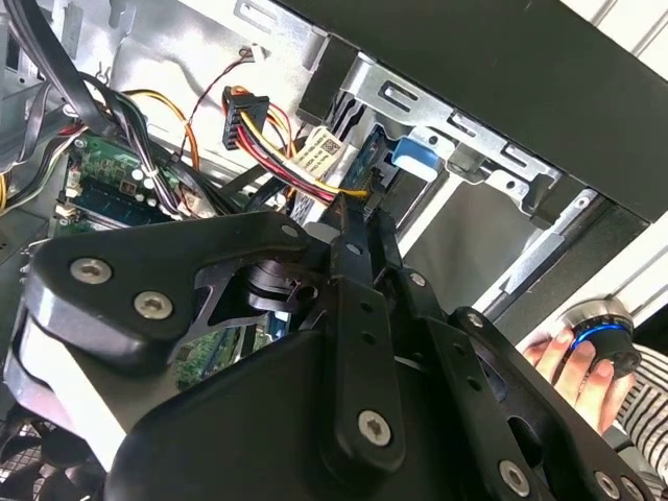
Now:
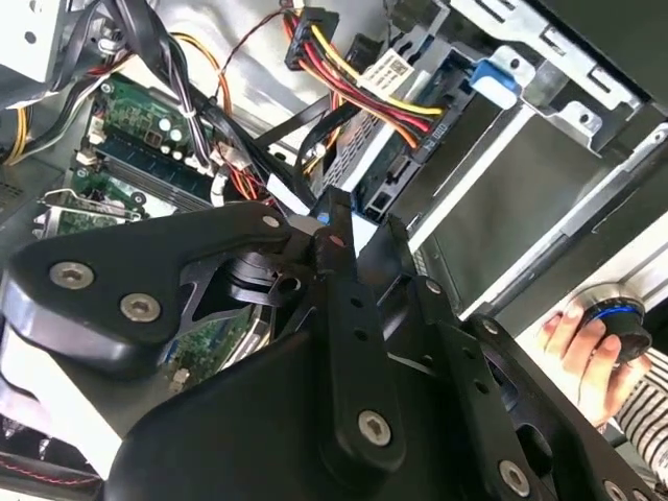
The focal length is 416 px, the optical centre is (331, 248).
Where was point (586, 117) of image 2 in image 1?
[512, 183]
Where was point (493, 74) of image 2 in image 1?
[413, 150]
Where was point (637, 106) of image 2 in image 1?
[556, 176]
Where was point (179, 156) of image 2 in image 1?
[153, 202]
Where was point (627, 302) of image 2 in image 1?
[615, 319]
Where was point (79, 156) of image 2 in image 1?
[58, 208]
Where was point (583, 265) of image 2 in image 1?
[525, 321]
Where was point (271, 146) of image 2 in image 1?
[244, 187]
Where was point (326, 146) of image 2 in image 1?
[286, 195]
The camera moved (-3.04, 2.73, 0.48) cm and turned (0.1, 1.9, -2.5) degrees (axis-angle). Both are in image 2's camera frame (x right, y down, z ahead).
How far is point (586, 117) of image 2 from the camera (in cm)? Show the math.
In image 1: (512, 183)
Lens distortion: small
With the camera's turn undone = (512, 183) rotated by (-0.1, -1.9, 2.5) degrees = (498, 192)
Parallax in x = 498 − 586 = -88 px
Pixels from centre = 498 − 331 = 167 px
Depth = (focal length × move right − pixels from centre × move ahead) ÷ parallax = (416 × (-3.04) − 167 × 0.48) ÷ (-88) = (-1264.64 − 80.16) ÷ (-88) = -1344.8 ÷ (-88) = 15.3 cm
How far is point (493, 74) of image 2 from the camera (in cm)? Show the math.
In image 1: (413, 150)
Lens distortion: small
With the camera's turn undone = (413, 150) rotated by (-0.1, -1.9, 2.5) degrees = (403, 155)
Parallax in x = 403 − 493 = -90 px
Pixels from centre = 403 − 331 = 72 px
Depth = (focal length × move right − pixels from centre × move ahead) ÷ parallax = (416 × (-3.04) − 72 × 0.48) ÷ (-90) = (-1264.64 − 34.56) ÷ (-90) = -1299.2 ÷ (-90) = 14.4 cm
